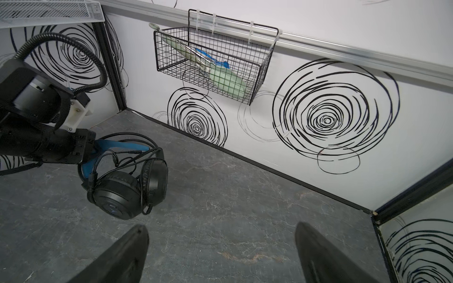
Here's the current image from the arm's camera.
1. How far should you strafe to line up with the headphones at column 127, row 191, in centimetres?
The lateral move that lines the hand up with the headphones at column 127, row 191 is 17.5 cm to the left.
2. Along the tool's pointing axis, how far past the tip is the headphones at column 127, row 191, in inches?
The fingertips would draw level with the headphones at column 127, row 191 after a forward move of 6.6 in.
